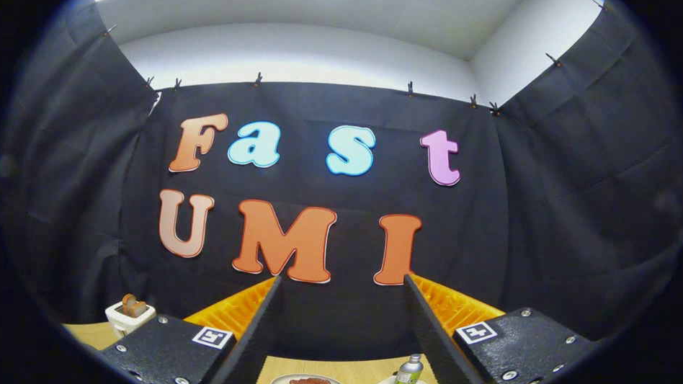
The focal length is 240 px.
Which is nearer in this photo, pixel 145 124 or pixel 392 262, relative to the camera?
pixel 392 262

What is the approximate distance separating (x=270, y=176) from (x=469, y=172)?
789 millimetres

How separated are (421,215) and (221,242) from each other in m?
0.733

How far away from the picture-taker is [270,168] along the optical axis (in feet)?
2.781

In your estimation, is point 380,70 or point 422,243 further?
point 380,70

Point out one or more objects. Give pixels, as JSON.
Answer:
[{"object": "wooden table", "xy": [365, 373]}, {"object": "green label", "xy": [408, 380]}]

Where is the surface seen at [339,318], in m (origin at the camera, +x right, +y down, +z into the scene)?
(-0.007, 0.509, 0.715)

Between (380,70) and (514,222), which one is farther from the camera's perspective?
(380,70)

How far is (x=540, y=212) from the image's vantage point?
2.182ft

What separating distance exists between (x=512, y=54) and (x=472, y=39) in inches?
18.29

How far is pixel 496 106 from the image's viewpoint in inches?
36.86

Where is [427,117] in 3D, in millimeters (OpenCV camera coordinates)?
(375, -370, 931)

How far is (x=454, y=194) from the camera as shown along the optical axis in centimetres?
84.5

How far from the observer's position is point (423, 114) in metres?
0.935

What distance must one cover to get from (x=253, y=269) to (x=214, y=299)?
0.234 meters

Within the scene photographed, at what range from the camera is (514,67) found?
3.525 feet

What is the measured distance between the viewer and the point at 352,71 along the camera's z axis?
139.5 cm

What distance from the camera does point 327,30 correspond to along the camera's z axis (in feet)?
4.868
